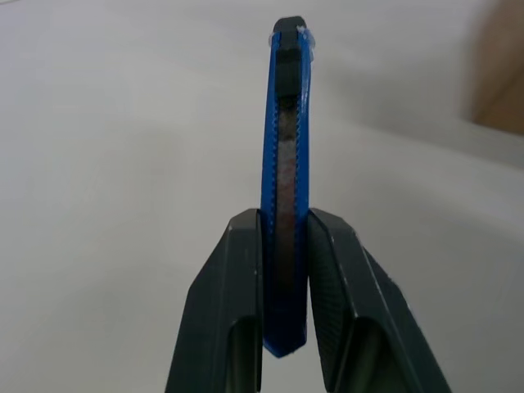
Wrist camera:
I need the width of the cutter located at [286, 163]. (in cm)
1.4 cm
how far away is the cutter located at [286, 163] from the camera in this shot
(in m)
0.099 m
